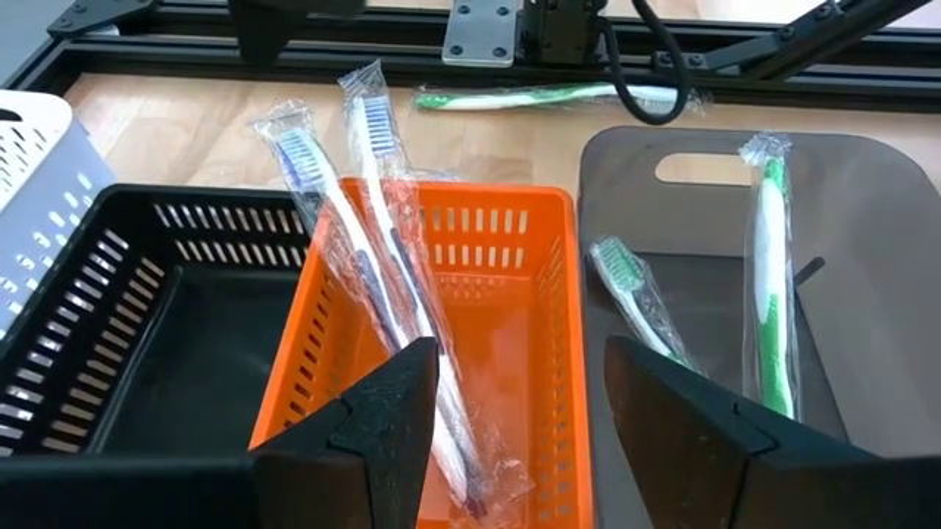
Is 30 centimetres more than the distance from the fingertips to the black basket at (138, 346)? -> Yes
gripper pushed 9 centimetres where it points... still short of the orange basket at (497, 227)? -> Yes
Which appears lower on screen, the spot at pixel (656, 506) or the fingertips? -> The spot at pixel (656, 506)
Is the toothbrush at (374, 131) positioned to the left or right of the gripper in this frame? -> left
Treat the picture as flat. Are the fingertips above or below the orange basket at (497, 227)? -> Below
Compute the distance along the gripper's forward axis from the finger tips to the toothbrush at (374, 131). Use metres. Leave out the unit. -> 0.12
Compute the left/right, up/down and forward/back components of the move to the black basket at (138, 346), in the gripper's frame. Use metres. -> left: 0.18, down: 0.06, forward: 0.11
